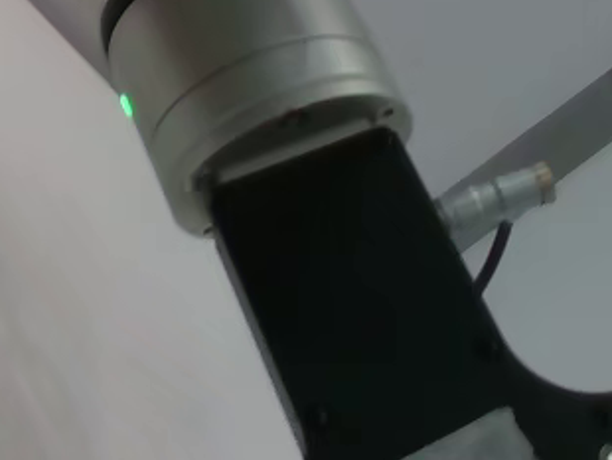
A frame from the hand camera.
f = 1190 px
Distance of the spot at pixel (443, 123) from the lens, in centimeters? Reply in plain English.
Along the camera's viewing axis, the spot at pixel (443, 123) is 87.9 cm out.
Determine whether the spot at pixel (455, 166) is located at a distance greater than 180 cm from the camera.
no
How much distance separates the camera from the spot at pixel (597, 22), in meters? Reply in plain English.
The range from the camera to the spot at pixel (597, 22) is 0.856 m.
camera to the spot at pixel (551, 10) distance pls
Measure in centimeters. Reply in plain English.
The spot at pixel (551, 10) lies at roughly 84.2 cm from the camera.
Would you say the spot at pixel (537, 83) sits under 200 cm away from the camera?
yes
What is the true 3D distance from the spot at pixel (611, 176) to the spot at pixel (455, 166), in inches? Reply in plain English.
As the crow flies, the spot at pixel (611, 176) to the spot at pixel (455, 166) is 4.6 in.
